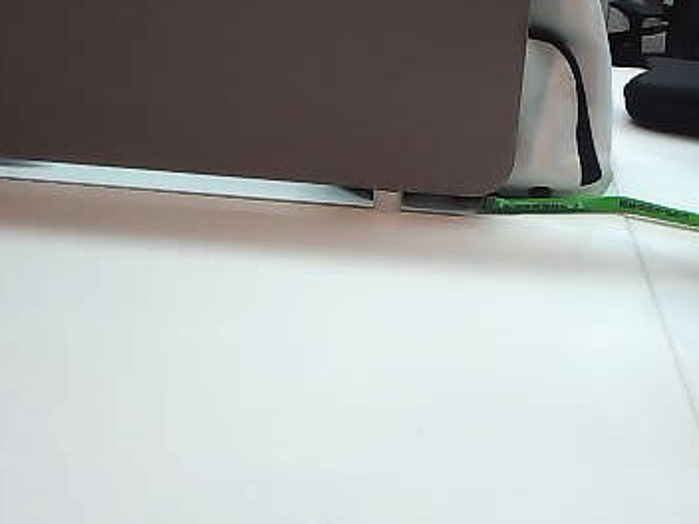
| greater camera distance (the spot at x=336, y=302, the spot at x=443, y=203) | the spot at x=443, y=203 |
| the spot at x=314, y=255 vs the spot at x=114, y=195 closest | the spot at x=314, y=255 |
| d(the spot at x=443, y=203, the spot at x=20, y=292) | 337 millimeters |
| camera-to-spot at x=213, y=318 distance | 565 millimeters |
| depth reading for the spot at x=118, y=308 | 578 millimeters |
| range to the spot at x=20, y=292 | 597 millimeters |
